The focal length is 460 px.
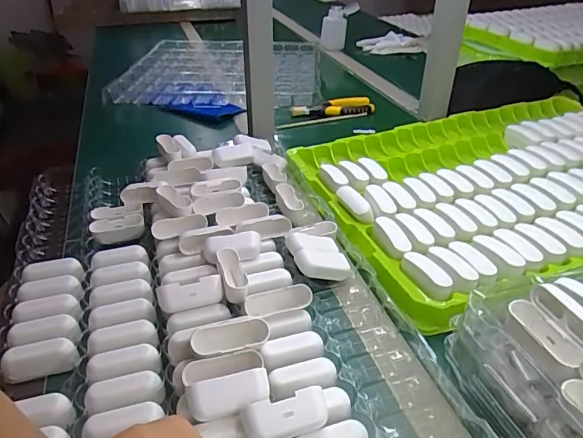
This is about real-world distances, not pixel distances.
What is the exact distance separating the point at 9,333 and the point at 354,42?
1172 mm

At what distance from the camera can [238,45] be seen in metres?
1.24

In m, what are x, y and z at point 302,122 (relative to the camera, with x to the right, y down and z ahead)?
(0.021, -0.193, 0.922)

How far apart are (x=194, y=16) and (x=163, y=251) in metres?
1.39

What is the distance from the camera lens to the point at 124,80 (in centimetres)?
102.7

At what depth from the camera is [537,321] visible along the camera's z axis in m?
0.38

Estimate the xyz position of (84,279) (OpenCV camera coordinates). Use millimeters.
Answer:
(-231, 68, 500)

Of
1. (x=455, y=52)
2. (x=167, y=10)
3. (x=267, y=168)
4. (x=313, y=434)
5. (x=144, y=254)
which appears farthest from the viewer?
(x=167, y=10)

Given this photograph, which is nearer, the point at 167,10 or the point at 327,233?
the point at 327,233

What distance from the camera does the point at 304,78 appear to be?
105.1cm

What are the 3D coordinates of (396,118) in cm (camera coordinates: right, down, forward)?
(20.3, -19.6, 90.9)

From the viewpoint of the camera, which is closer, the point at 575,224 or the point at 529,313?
the point at 529,313

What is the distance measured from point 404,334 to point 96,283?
325 mm

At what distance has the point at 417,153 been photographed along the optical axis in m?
0.74

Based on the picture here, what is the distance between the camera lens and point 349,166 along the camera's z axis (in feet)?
2.26

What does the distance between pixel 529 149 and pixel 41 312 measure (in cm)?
68.4

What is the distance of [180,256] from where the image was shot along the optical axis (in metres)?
0.52

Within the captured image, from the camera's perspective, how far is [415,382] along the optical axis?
0.42 metres

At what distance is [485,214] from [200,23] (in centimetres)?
147.0

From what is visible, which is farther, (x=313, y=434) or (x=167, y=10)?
(x=167, y=10)

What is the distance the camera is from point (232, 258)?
0.50 meters

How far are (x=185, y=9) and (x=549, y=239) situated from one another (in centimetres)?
149.8

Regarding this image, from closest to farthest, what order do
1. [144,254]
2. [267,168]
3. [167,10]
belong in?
[144,254] < [267,168] < [167,10]
